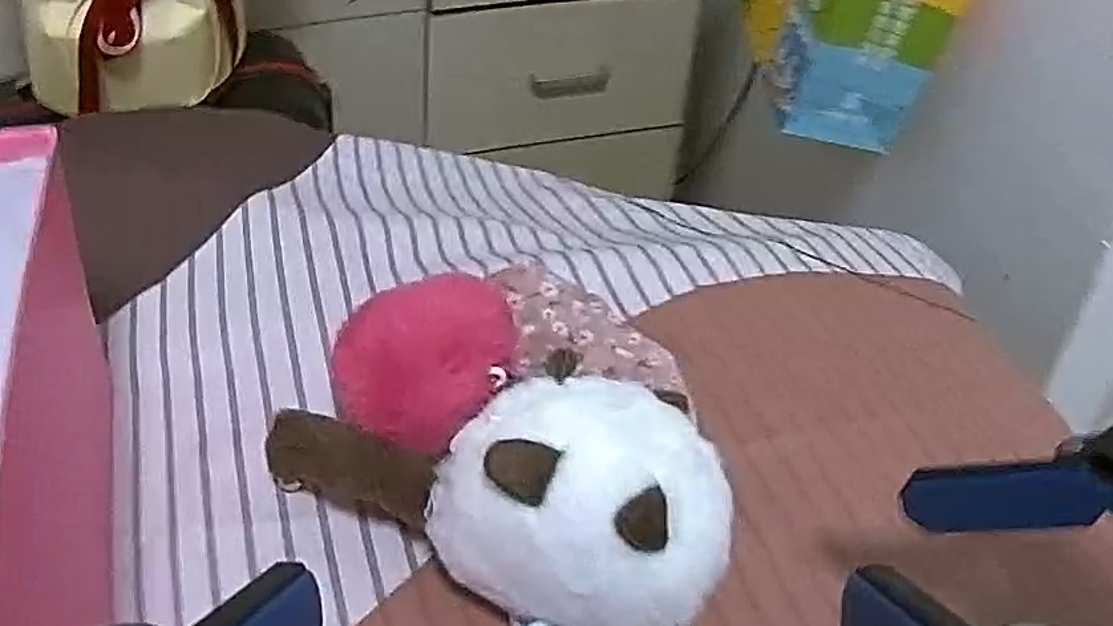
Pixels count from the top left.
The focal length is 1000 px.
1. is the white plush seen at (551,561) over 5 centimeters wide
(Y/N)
Y
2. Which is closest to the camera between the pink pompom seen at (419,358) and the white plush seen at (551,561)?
The white plush.
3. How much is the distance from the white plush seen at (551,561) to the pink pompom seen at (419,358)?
~7.8 centimeters
